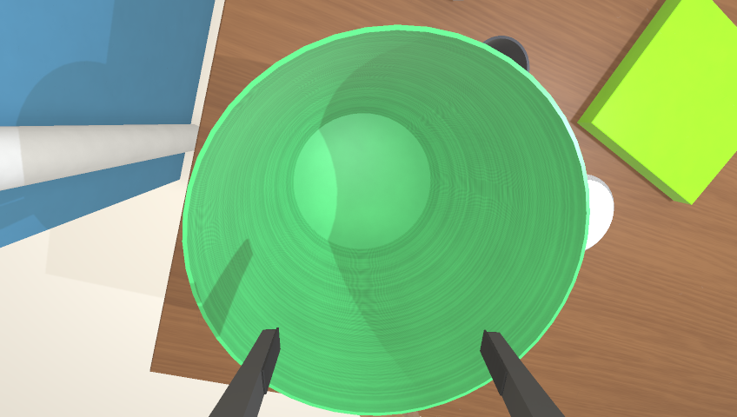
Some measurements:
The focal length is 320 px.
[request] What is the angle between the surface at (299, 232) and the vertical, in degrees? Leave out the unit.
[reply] 21
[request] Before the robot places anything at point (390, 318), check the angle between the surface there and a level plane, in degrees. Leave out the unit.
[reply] 83
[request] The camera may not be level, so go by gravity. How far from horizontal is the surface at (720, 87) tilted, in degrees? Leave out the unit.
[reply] 0
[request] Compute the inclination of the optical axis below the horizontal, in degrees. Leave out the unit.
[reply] 74
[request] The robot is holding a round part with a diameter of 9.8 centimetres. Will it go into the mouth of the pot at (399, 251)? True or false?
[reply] True
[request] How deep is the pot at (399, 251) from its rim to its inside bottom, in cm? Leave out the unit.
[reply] 19.2
